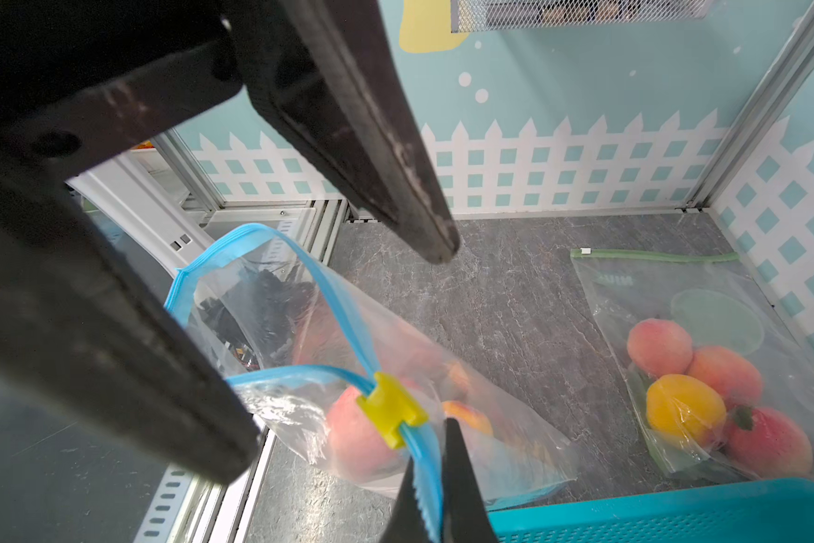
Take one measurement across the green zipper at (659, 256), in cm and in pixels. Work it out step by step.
True size ≈ 26.7 cm
Endpoints: (570, 254), (738, 258)
Size in the image = sqrt((738 - 570)^2 + (258 - 254)^2) = 168 px
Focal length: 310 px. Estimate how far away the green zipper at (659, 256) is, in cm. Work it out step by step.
Distance from the camera = focal length * true size / size in the image = 310 * 26.7 / 168 = 49.3 cm
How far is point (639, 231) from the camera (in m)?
0.57
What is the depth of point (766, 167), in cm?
51.1
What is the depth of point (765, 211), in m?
0.52
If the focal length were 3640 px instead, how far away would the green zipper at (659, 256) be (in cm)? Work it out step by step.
Distance from the camera = focal length * true size / size in the image = 3640 * 26.7 / 168 = 578.5 cm
